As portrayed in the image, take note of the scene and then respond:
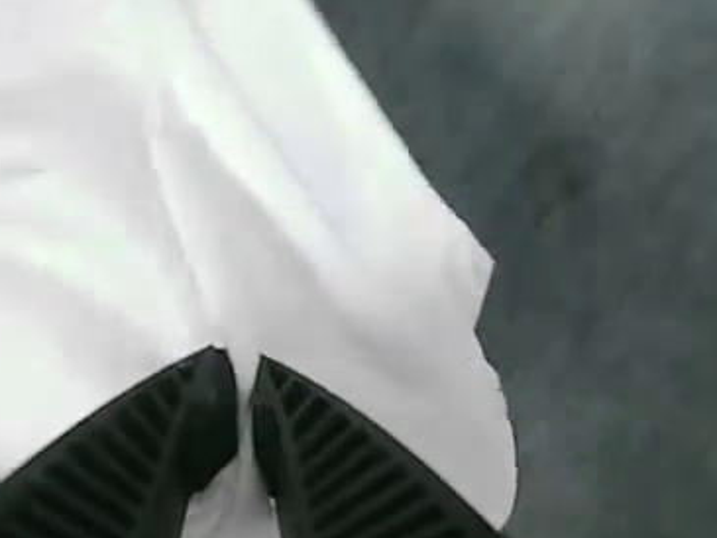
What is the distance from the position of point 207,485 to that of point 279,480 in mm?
18

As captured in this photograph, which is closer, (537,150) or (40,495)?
(40,495)

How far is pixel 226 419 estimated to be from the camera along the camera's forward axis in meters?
0.126

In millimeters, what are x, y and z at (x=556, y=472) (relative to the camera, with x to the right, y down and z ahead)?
(58, 60, 270)

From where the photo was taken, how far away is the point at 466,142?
0.836 feet

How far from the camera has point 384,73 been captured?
249mm

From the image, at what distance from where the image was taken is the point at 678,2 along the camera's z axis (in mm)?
263

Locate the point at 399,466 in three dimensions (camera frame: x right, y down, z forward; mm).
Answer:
(5, 24, 108)

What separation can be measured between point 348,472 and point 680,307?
19.0 cm

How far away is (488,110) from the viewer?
0.838 feet

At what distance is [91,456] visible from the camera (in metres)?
0.104

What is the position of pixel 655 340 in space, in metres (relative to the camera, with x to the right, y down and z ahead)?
(0.088, 0.021, 0.270)

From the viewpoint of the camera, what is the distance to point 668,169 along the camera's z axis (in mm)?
266

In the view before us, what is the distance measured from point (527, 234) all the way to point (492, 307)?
23 mm

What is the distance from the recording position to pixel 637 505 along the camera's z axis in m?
0.275

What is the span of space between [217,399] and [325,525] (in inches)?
1.19

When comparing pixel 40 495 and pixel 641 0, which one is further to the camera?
pixel 641 0

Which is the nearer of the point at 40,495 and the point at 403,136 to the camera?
the point at 40,495

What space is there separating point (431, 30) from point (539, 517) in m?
0.146

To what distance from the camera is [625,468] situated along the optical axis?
273mm

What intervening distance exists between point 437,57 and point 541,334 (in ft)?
0.282
